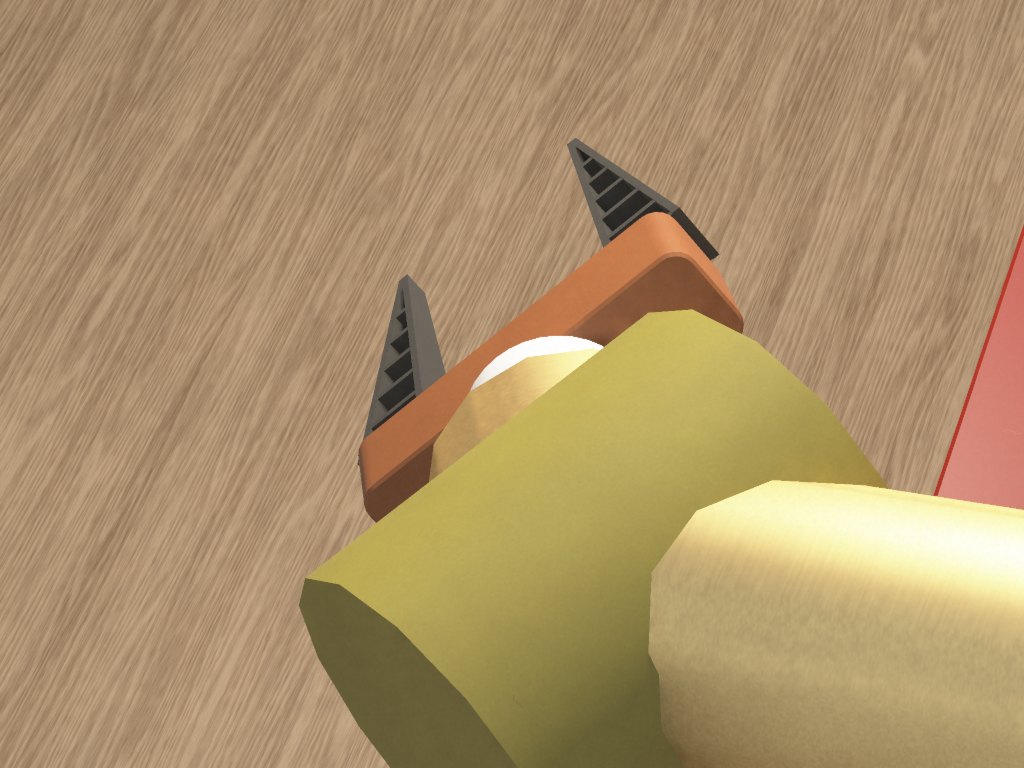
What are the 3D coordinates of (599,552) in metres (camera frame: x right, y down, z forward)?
(0.020, 0.038, 0.557)

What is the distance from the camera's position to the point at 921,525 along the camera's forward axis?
54.0 cm

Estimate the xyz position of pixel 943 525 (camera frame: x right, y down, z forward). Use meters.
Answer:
(0.095, 0.031, 0.538)

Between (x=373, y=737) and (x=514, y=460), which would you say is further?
(x=373, y=737)

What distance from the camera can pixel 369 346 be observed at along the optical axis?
2.27m

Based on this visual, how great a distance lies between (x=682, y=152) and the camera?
2388 mm

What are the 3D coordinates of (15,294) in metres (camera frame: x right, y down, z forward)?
(-0.467, -0.084, 2.307)

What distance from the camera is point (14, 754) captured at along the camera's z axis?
2.06 metres

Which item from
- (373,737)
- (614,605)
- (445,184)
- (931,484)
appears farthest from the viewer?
(445,184)

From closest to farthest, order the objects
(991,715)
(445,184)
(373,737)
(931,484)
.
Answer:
(991,715) → (373,737) → (931,484) → (445,184)

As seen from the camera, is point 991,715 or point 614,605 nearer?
point 991,715

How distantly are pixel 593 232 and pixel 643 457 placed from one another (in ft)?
5.83

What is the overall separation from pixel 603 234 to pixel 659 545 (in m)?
0.21

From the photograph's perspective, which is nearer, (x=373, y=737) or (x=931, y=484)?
(x=373, y=737)

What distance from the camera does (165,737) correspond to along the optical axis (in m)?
2.07

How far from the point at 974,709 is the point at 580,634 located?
9.1 centimetres

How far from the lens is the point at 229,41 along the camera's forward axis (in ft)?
8.09

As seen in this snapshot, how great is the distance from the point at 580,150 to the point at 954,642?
0.35 m

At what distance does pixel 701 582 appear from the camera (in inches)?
21.63

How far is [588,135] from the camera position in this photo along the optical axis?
2.40 metres

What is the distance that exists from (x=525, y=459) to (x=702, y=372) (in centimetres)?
4.7

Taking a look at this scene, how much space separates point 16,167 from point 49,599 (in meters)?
0.47

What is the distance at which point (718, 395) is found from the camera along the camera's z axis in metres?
0.58
